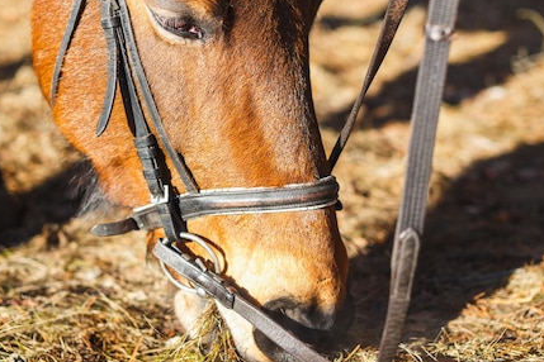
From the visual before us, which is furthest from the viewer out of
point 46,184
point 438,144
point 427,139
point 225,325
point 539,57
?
point 539,57

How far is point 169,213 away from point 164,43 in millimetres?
527

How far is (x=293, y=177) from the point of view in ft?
6.66

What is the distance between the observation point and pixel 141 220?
7.39 ft

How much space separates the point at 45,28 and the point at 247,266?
3.70ft

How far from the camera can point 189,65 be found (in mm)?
1991

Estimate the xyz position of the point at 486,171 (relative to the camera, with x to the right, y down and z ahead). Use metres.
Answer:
(1.40, -0.06, 4.52)

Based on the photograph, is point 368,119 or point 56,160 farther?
point 368,119

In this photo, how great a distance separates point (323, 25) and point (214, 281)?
19.3 feet

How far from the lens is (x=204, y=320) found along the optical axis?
92.4 inches

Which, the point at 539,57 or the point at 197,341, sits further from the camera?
the point at 539,57

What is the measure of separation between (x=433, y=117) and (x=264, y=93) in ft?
1.78

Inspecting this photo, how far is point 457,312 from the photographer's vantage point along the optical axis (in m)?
2.82

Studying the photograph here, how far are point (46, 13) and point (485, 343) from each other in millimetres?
1951

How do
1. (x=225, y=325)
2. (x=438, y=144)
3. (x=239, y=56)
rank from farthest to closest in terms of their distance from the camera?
1. (x=438, y=144)
2. (x=225, y=325)
3. (x=239, y=56)

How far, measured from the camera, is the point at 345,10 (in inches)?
325

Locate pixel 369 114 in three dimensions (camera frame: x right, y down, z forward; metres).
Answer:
(0.77, -0.53, 5.41)

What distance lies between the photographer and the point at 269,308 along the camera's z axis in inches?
79.5

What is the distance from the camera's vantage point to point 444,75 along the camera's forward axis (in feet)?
5.47

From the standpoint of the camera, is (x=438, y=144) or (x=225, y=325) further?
(x=438, y=144)

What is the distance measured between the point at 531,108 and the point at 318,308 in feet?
13.2

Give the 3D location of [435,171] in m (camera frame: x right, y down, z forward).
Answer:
(1.06, -0.06, 4.48)

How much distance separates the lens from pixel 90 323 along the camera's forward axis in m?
2.69
